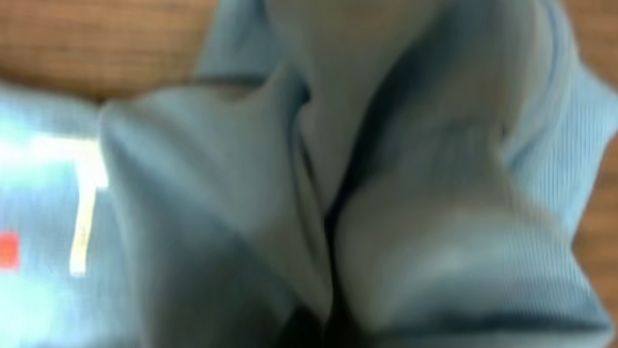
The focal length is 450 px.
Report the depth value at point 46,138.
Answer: 100 millimeters, roughly.
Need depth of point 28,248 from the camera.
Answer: Looks like 103 millimeters.
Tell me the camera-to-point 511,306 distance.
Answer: 104 millimeters.
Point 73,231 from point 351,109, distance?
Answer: Best guess: 69 millimeters.
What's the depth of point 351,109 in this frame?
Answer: Roughly 99 millimeters.
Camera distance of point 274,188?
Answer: Point 274,188 sits about 100 millimeters away.
